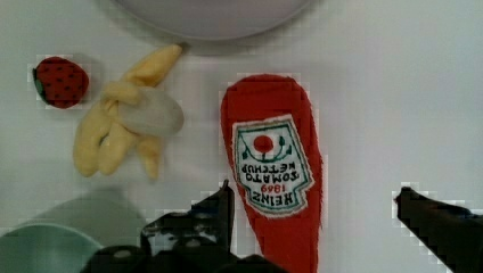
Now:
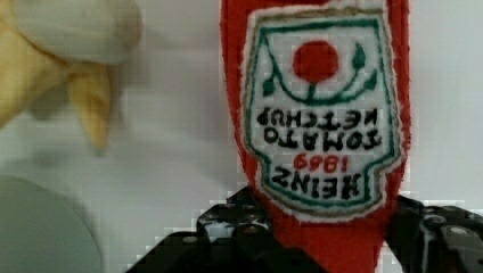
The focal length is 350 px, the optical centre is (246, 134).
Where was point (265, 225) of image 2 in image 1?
on the gripper
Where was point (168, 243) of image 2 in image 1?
on the gripper
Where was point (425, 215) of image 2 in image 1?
on the gripper
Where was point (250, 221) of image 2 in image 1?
on the gripper
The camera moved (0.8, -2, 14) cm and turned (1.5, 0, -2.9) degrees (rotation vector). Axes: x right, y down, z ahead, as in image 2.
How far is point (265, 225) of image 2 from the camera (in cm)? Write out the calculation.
Match in image 1: it moves with the camera, so can't triangulate
Estimated depth ≈ 11.6 cm
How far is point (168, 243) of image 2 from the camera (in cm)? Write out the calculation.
Match in image 1: it moves with the camera, so can't triangulate
Estimated depth ≈ 10.2 cm
